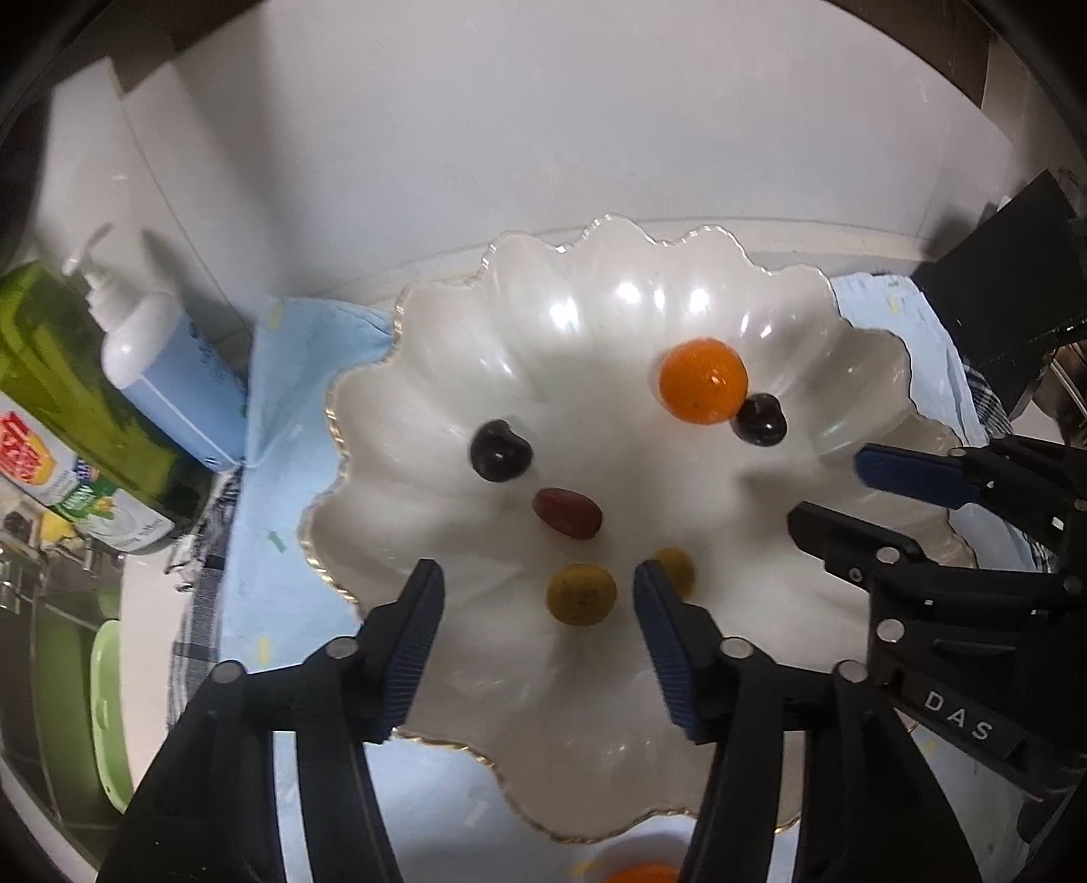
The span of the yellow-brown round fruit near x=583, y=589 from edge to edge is 2.8 cm.
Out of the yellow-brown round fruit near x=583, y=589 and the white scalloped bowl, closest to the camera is the yellow-brown round fruit.
